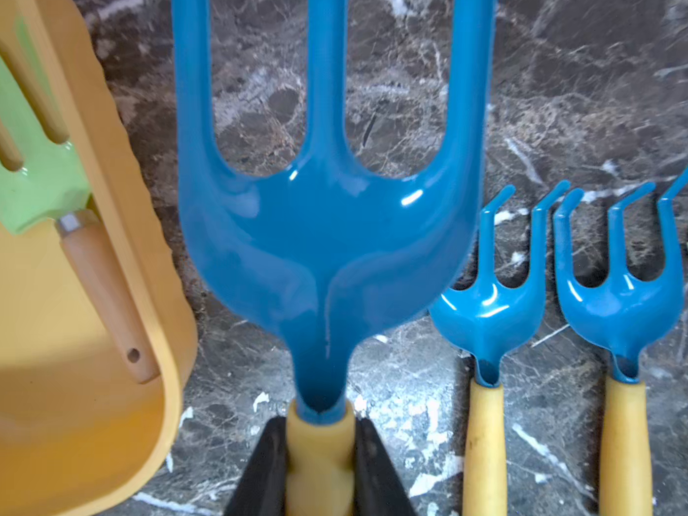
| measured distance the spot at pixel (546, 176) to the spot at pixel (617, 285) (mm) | 75 |
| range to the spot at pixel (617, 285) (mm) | 208 |
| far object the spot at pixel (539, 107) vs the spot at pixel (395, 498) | spot at pixel (539, 107) |
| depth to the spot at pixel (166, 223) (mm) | 177 |
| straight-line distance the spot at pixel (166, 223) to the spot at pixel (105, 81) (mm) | 73 |
